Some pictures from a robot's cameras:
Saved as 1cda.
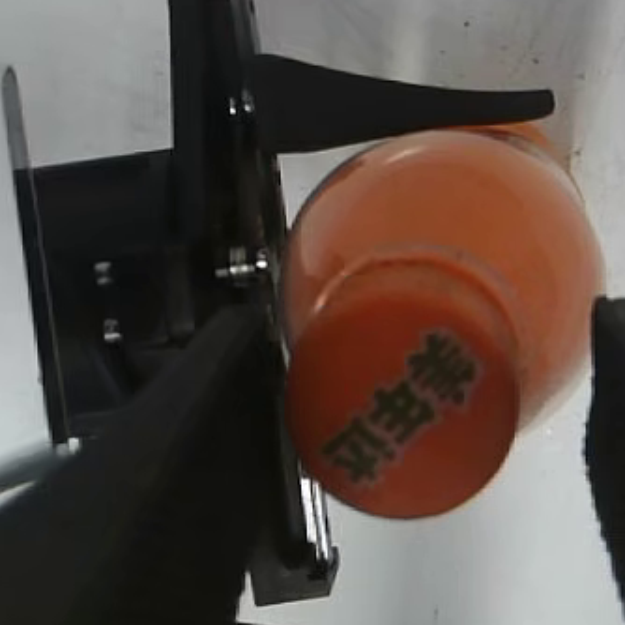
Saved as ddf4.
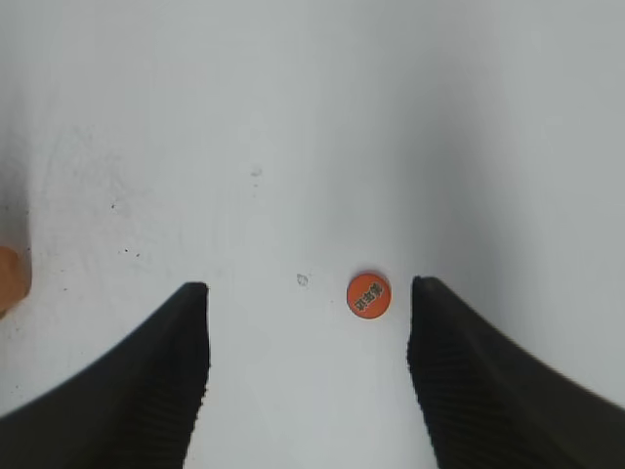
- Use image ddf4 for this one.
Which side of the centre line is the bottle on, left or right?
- left
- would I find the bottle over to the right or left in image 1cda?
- right
